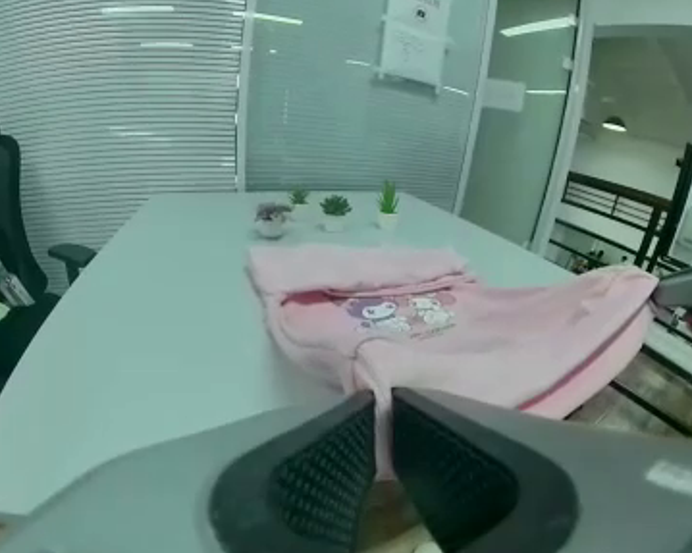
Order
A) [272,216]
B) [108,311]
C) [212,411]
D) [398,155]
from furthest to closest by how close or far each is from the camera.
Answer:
[398,155]
[272,216]
[108,311]
[212,411]

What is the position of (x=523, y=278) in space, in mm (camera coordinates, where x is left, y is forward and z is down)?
(-372, 548, 9)

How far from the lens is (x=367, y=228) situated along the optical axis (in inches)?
29.85

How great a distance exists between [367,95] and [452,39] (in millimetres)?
526

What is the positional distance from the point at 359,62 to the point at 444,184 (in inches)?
28.81

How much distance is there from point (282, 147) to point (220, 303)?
0.848 meters

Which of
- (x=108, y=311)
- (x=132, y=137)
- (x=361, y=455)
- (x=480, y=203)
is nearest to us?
(x=361, y=455)

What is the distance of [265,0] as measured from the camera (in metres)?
0.764

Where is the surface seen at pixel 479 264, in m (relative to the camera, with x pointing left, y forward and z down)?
(-0.290, 0.594, -0.023)

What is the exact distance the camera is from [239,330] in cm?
36.0

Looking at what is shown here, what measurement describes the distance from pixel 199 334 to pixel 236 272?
161 millimetres

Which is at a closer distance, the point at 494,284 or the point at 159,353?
the point at 159,353

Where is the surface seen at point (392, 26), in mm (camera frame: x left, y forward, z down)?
(-171, 929, -1022)

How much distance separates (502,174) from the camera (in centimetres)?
182.0

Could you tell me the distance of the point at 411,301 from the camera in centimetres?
42.2

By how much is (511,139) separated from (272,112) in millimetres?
1646

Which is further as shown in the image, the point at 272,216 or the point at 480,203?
the point at 480,203

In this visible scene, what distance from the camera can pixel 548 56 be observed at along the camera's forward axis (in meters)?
1.357

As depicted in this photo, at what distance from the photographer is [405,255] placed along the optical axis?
0.521m

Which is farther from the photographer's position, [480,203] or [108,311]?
[480,203]

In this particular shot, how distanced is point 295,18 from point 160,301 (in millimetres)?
1073

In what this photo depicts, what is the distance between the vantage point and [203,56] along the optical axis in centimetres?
79.7

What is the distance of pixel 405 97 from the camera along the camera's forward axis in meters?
1.116
